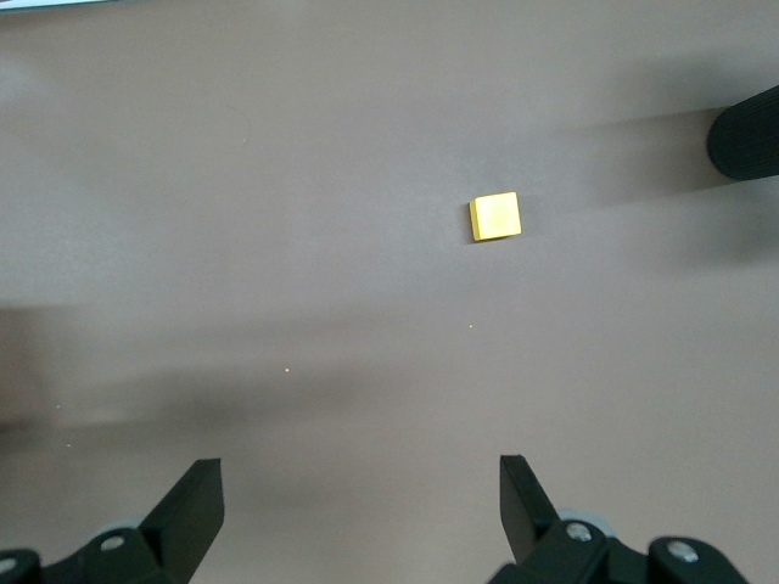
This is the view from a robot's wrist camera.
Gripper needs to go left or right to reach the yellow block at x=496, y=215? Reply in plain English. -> right
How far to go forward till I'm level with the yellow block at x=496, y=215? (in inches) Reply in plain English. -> 15.8 inches.
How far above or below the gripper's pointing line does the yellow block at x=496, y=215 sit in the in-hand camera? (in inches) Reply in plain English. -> Offset is 4.1 inches up.
